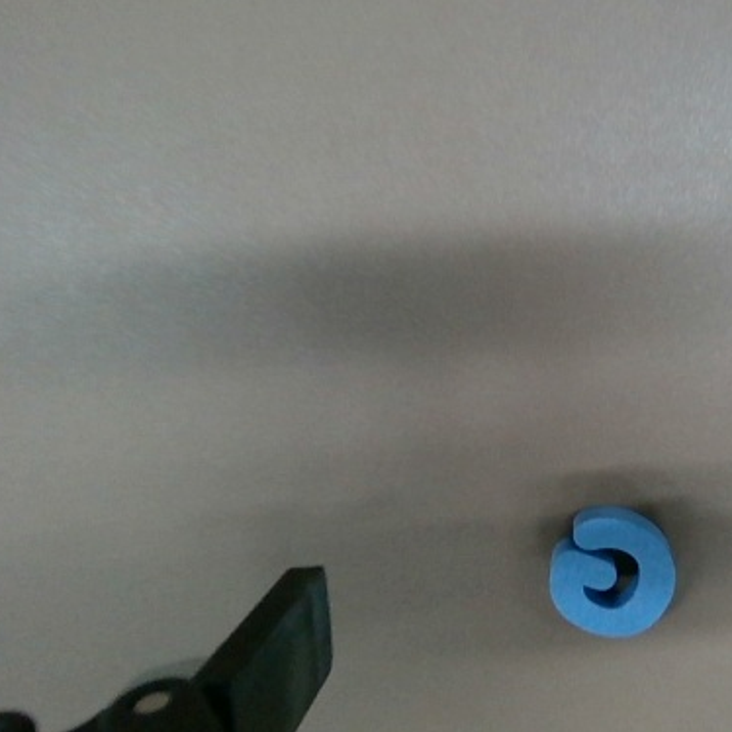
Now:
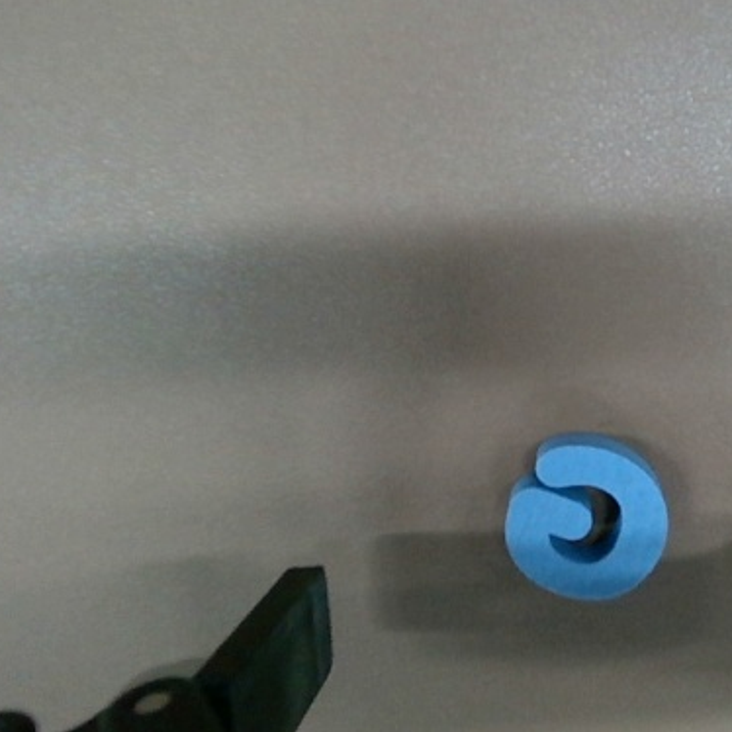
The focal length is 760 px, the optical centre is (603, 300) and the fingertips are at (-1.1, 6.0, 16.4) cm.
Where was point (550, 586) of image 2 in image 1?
[584, 625]
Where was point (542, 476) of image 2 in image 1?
[578, 541]
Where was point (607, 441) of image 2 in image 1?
[628, 513]
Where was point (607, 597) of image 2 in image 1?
[628, 634]
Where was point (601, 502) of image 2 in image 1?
[624, 560]
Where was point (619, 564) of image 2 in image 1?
[637, 609]
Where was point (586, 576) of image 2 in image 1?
[612, 618]
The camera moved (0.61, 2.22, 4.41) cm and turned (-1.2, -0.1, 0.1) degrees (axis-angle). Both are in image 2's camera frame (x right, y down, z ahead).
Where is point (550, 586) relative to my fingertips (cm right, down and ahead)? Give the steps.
Match in image 1: (584, 625)
Lens distortion: small
Corrected for the turn = (584, 625) rotated by (1.2, 0.1, -0.1) degrees = (586, 606)
Shift in x = 586 − 550 = 36 px
Pixels from centre = 586 − 603 = -17 px
Depth = (focal length × move right − pixels from centre × move ahead) / shift = (760 × 0.61 − (-17) × 4.41) / 36 = (463.6 − (-74.97)) / 36 = 538.57 / 36 = 15.0 cm
Right of the camera = (x − centre x) × depth / focal length = (550 − 603) × 15.0 / 760 = -1.0 cm
Down from the camera = (y − centre y) × depth / focal length = (586 − 300) × 15.0 / 760 = 5.6 cm
Offset = (right, down, depth) − fingertips = (-1.0, 5.6, 15.0) − (-1.1, 6.0, 16.4) = (0.1, -0.4, -1.4) cm
Would closing now pinch that exact spot? yes
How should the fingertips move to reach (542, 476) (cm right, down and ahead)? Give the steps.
Match in image 1: (578, 541)
Lens distortion: small
Corrected for the turn = (578, 541) rotated by (1.2, 0.1, -0.1) degrees = (580, 524)
Shift in y = 524 − 476 = 48 px
Pixels from centre = 524 − 300 = 224 px
Depth = (focal length × move down − pixels from centre × move ahead) / shift = (760 × 2.22 − 224 × 4.41) / 48 = (1687.2 − 987.84) / 48 = 699.36 / 48 = 14.6 cm
Right of the camera = (x − centre x) × depth / focal length = (542 − 603) × 14.6 / 760 = -1.2 cm
Down from the camera = (y − centre y) × depth / focal length = (476 − 300) × 14.6 / 760 = 3.4 cm
Offset = (right, down, depth) − fingertips = (-1.2, 3.4, 14.6) − (-1.1, 6.0, 16.4) = (-0.1, -2.6, -1.8) cm
Would closing now pinch that exact spot? no
